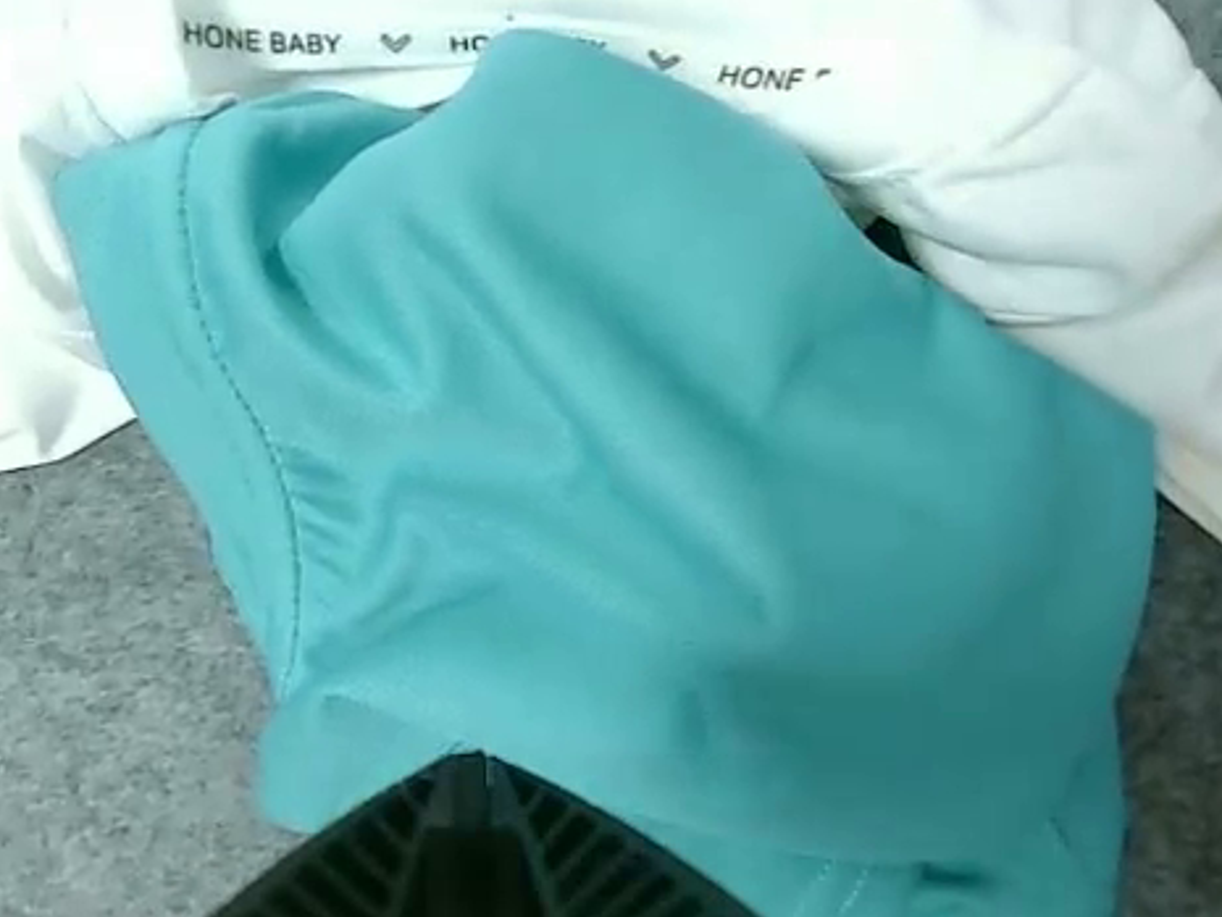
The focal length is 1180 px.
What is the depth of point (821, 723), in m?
0.183
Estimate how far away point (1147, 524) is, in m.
0.202
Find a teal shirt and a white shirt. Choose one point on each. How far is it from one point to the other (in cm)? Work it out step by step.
Teal shirt: at (597, 474), depth ≈ 17.5 cm
White shirt: at (1013, 106), depth ≈ 18.2 cm
Gap across the image ≈ 8.5 cm
Depth gap = 18.2 - 17.5 = 0.7 cm
Distance = sqrt(gap across the image^2 + depth gap^2) = sqrt(8.5^2 + 0.7^2) = 8.5 cm
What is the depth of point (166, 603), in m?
0.242
